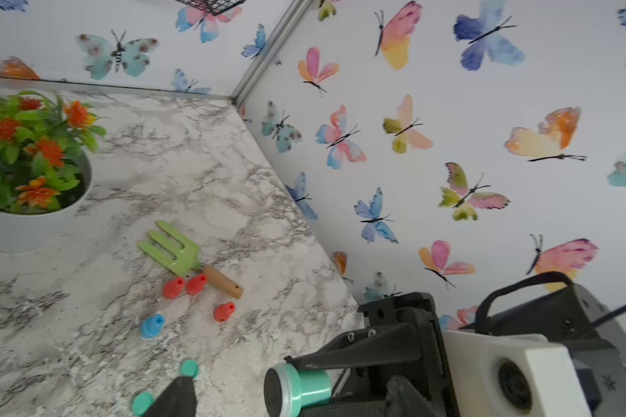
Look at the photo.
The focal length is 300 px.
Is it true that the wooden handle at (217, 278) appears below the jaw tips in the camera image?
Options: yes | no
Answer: no
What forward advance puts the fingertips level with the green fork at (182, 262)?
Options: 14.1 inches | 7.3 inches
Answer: 14.1 inches
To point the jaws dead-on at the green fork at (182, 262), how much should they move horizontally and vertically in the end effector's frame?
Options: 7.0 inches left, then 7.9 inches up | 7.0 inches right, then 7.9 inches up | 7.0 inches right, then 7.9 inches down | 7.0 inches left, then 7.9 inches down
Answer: 7.0 inches left, then 7.9 inches down
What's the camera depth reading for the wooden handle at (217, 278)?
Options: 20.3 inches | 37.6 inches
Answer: 20.3 inches
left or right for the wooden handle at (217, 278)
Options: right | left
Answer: left
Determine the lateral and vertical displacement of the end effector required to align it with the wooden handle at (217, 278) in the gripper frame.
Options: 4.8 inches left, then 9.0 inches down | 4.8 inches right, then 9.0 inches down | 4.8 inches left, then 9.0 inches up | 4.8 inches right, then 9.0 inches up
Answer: 4.8 inches left, then 9.0 inches down
